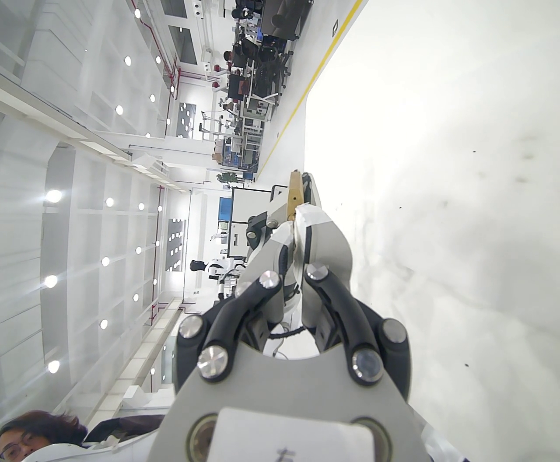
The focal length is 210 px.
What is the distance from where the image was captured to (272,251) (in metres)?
0.103

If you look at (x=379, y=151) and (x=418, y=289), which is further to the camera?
(x=379, y=151)

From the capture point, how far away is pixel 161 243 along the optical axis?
541.9cm

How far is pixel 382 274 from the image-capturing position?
10.79 inches

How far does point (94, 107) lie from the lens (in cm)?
320.2

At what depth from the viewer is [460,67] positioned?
6.87 inches

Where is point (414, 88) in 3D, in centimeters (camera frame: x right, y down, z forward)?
(14.3, -14.7, 22.7)

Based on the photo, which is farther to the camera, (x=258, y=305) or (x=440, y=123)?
(x=440, y=123)

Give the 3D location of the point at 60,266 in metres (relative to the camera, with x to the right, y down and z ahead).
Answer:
(-3.418, 0.682, 2.890)

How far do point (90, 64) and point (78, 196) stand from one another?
2097mm

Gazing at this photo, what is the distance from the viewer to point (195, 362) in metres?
0.063

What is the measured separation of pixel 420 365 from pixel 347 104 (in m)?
0.398

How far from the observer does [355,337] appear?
0.064 meters

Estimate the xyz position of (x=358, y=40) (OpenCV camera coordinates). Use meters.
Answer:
(0.122, -0.306, 0.344)

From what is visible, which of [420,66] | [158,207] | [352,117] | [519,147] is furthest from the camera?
[158,207]

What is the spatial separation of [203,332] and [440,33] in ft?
1.025

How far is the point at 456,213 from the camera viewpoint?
180mm

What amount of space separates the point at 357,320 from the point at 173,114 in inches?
261.56

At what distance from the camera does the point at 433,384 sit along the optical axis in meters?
0.199

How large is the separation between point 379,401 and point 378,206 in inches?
10.44

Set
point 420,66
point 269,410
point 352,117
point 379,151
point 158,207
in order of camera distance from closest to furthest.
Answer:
point 269,410 → point 420,66 → point 379,151 → point 352,117 → point 158,207

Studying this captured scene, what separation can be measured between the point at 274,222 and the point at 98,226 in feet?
15.797

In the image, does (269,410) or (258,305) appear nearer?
(269,410)
